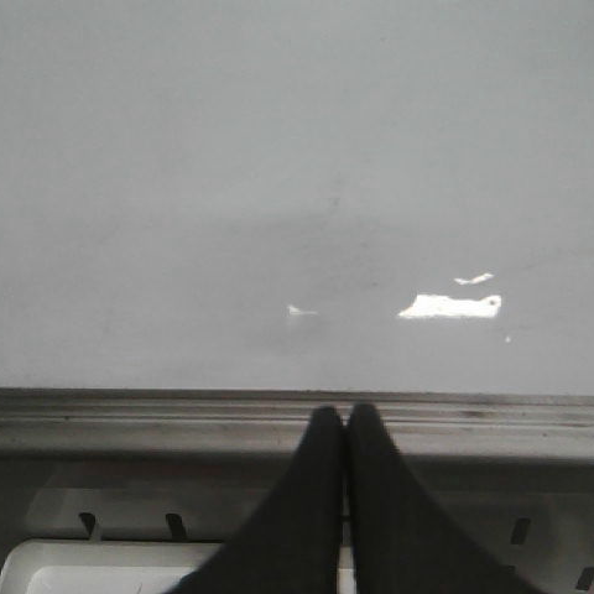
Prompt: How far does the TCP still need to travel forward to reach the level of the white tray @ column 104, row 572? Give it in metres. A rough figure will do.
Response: That'd be 0.13m.

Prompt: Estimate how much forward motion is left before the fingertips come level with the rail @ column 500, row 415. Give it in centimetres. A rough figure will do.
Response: About 5cm along the axis.

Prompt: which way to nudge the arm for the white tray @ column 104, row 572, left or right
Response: Should be left.

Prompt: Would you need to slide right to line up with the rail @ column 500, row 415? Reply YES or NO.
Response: YES

